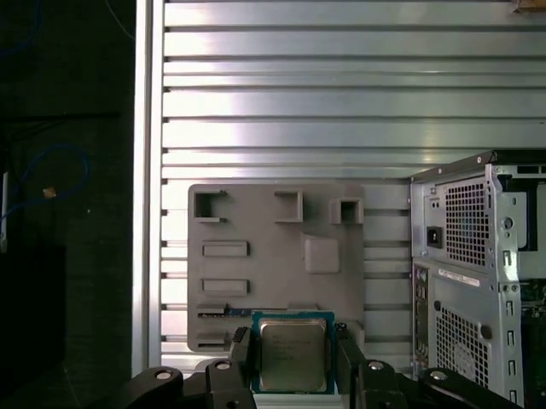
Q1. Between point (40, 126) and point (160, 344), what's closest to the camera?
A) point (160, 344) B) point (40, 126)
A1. A)

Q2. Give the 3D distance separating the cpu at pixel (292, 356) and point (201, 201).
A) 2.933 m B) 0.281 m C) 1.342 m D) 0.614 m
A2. B)

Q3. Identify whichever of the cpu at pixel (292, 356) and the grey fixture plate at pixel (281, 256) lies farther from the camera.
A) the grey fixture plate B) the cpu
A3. A)

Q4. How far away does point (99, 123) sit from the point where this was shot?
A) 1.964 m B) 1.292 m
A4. B)

